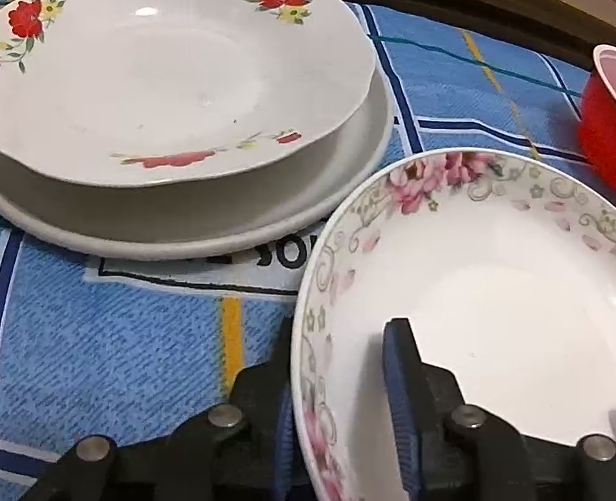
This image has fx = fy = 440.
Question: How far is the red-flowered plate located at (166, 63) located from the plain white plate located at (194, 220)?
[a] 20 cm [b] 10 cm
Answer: [b] 10 cm

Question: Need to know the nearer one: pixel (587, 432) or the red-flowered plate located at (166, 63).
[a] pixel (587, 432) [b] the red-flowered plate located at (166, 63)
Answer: [a] pixel (587, 432)

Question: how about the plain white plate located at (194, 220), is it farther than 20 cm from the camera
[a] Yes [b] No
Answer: [b] No

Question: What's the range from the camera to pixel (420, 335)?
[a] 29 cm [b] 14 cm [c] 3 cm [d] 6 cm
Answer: [b] 14 cm

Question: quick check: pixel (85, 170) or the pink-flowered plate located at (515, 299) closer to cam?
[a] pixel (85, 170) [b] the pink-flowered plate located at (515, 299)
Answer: [a] pixel (85, 170)

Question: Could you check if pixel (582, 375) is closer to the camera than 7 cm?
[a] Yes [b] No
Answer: [b] No

